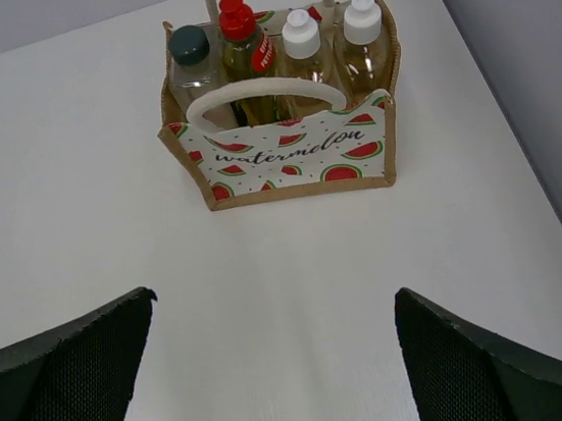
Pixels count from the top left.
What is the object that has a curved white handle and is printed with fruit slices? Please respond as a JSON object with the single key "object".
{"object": "watermelon-patterned basket"}
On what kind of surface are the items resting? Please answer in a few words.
A plain, smooth white surface.
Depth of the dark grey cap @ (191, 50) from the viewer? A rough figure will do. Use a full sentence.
The camera is separated from the dark grey cap @ (191, 50) by 34 cm.
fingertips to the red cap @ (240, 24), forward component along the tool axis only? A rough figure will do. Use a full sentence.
In the pointing direction, the distance still to close between the jaws and the red cap @ (240, 24) is 26 cm.
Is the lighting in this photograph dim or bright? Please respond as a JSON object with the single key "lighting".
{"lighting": "dim"}
